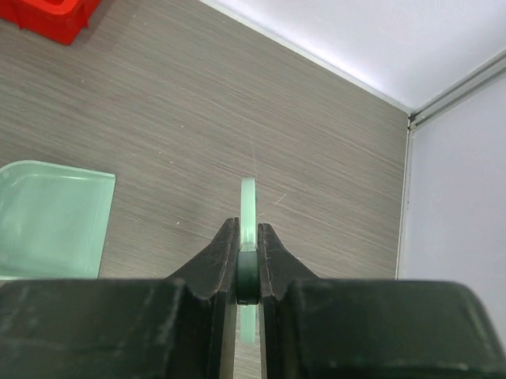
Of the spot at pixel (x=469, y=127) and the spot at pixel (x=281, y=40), the spot at pixel (x=281, y=40) is lower.
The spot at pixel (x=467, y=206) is 0.10 m above the tabletop.
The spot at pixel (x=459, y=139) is 0.08 m above the tabletop.
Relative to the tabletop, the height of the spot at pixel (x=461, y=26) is 0.18 m.
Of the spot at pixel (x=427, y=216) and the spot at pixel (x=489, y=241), the spot at pixel (x=489, y=241) is higher.
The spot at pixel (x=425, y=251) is 0.02 m above the tabletop.
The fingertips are 0.29 m off the tabletop.
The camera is 0.43 m above the tabletop.
